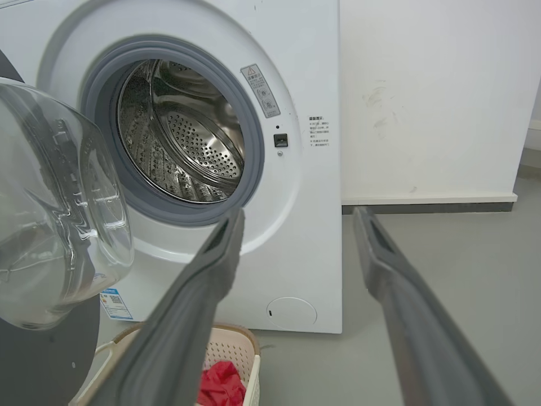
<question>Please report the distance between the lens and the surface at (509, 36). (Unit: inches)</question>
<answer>29.9in</answer>
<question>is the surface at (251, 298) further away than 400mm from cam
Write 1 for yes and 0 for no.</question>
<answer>1</answer>
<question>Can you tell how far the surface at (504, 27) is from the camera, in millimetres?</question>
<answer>752mm</answer>
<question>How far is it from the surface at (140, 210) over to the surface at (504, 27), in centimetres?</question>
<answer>112.7cm</answer>
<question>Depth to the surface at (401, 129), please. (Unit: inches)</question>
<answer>37.1in</answer>
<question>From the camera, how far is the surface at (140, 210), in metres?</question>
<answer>0.597m</answer>
